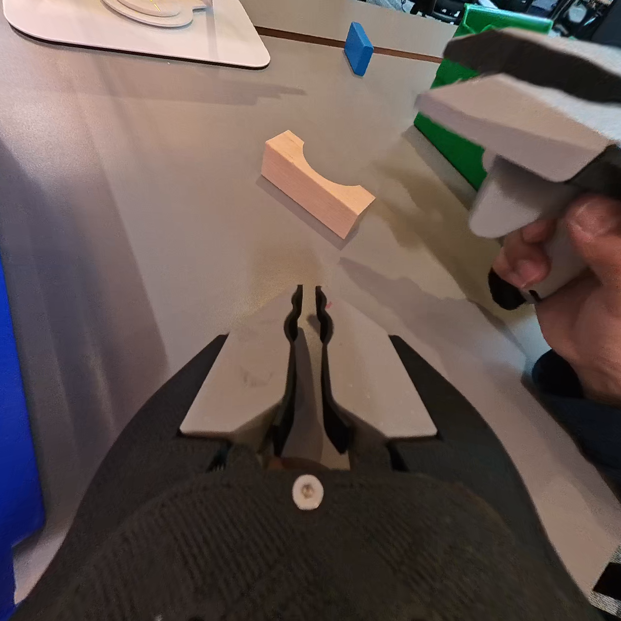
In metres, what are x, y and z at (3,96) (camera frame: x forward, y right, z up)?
(0.184, -0.217, 0.151)

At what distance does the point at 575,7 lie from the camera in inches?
122.75

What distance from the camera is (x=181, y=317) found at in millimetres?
155

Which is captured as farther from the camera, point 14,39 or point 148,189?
point 14,39

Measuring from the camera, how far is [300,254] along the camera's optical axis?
199 millimetres

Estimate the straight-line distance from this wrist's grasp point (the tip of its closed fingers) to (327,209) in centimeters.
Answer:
8.4

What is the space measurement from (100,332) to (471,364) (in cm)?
24.6

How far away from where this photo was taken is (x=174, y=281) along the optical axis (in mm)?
163

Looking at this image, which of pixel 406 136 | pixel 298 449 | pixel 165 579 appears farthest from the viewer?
pixel 406 136

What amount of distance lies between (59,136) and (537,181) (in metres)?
0.290

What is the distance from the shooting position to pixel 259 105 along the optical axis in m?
0.263

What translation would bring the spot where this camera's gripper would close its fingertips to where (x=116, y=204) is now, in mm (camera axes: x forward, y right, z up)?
(21, -129, 56)

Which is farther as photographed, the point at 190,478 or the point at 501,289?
the point at 501,289

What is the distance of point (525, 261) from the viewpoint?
15.3 centimetres

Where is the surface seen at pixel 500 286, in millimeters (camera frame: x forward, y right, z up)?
(186, 136, 17)

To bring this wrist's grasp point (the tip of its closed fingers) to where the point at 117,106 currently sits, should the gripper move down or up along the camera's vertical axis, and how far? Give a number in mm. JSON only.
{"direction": "up", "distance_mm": 150}

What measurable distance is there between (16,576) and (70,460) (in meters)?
0.038

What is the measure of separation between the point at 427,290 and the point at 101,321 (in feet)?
0.748

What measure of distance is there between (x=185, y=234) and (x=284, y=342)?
0.132 m

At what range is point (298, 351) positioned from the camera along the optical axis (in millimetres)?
167

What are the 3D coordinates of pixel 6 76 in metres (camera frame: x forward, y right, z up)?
(0.192, -0.224, 0.173)

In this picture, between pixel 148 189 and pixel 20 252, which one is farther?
pixel 148 189

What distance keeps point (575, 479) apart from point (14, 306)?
0.362m

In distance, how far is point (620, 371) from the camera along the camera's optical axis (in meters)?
0.147

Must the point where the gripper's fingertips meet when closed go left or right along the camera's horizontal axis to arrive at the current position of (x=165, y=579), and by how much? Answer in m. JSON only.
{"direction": "left", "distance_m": 0.022}

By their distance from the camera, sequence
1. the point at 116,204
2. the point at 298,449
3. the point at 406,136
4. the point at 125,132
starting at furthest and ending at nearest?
the point at 406,136 > the point at 125,132 > the point at 116,204 > the point at 298,449

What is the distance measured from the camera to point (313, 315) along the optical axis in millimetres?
181
